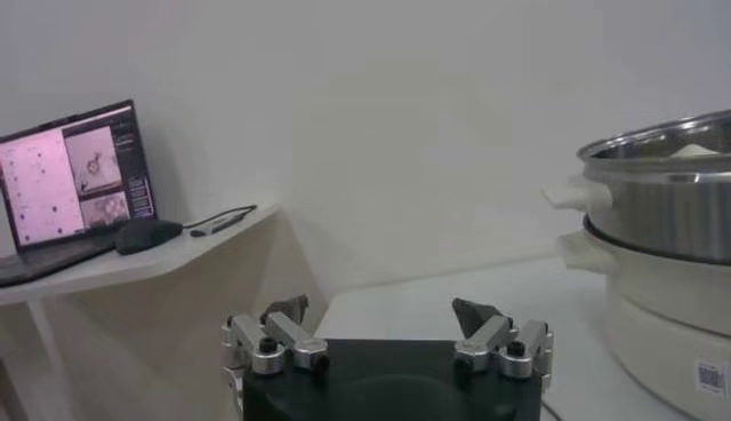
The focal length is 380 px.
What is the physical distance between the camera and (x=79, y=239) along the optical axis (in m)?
0.77

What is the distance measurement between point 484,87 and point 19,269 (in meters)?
0.80

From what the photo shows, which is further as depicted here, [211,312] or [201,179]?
[211,312]

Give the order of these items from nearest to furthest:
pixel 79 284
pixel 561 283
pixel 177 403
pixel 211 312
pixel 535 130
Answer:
pixel 79 284 → pixel 561 283 → pixel 535 130 → pixel 211 312 → pixel 177 403

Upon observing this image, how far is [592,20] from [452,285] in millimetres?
500

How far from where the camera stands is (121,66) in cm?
76.3

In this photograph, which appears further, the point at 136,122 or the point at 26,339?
the point at 26,339

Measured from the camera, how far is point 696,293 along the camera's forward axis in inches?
10.64

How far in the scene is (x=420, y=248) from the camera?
28.93 inches

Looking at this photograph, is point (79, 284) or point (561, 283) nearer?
point (79, 284)

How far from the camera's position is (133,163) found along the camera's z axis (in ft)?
2.38

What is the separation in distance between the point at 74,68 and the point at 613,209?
0.99 m

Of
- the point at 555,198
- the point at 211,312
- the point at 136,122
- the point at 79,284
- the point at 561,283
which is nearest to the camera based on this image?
the point at 555,198

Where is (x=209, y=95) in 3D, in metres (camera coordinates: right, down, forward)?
(-0.314, -0.231, 0.744)

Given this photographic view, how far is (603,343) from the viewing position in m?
0.42

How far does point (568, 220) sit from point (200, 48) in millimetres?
768

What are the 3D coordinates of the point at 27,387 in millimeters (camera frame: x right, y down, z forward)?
(-885, 455, 973)

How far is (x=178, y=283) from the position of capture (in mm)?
837

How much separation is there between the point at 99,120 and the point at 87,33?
19.1 cm

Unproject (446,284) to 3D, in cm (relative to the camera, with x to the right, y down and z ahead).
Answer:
(14.3, 13.1, 68.7)

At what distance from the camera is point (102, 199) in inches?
29.43

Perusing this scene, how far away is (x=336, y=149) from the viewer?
724 millimetres

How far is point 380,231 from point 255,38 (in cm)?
43.8
